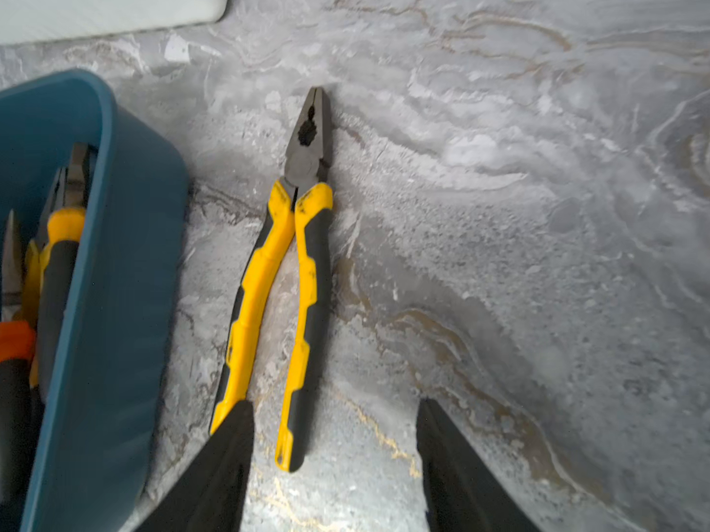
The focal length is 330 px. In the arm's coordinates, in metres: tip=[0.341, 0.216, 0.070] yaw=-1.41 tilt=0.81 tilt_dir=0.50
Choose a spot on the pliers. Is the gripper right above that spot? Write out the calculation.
Pliers: pixel (299, 214)
Spot straight below the gripper: (382, 391)
Offset right in the image ~ -0.036 m
Offset up in the image ~ 0.077 m
Image right, in the arm's axes = (cos(yaw), sin(yaw)) = (cos(-1.41), sin(-1.41)) = (0.160, -0.987)
Image up, in the arm's axes = (-sin(yaw), cos(yaw)) = (0.987, 0.160)
Move = offset right * image right + offset up * image up = -0.036 * (0.160, -0.987) + 0.077 * (0.987, 0.160) = (0.070, 0.048) m
New position = tip + move = (0.341, 0.216) + (0.070, 0.048) = (0.411, 0.264) m
Distance to move = sqrt(0.070**2 + 0.048**2) = 0.085 m
Lined up (within 0.02 m)? 0.085 >= 0.02, so no
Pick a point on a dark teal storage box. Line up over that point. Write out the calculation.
Dark teal storage box: pixel (13, 141)
Spot straight below the gripper: (382, 391)
Offset right in the image ~ -0.247 m
Offset up in the image ~ 0.141 m
Image right, in the arm's axes = (cos(yaw), sin(yaw)) = (cos(-1.41), sin(-1.41)) = (0.160, -0.987)
Image up, in the arm's axes = (-sin(yaw), cos(yaw)) = (0.987, 0.160)
Move = offset right * image right + offset up * image up = -0.247 * (0.160, -0.987) + 0.141 * (0.987, 0.160) = (0.100, 0.266) m
New position = tip + move = (0.341, 0.216) + (0.100, 0.266) = (0.441, 0.482) m
Distance to move = sqrt(0.100**2 + 0.266**2) = 0.284 m
Already lined up (within 0.02 m)? 0.284 >= 0.02, so no
